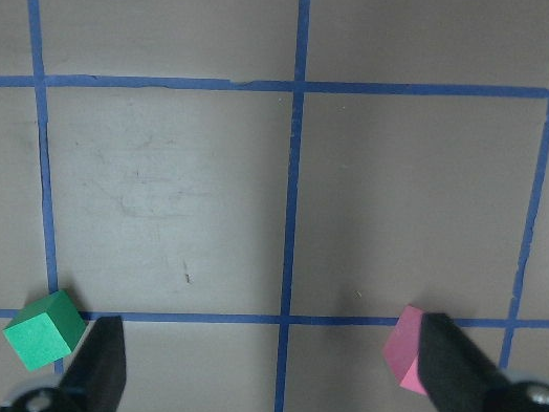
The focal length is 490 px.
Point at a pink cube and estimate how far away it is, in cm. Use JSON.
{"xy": [400, 350], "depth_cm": 49.2}
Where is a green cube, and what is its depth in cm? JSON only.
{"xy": [44, 332], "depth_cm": 45.9}
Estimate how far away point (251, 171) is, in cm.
47.5
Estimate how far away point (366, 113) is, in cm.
46.1
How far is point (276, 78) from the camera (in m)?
0.452
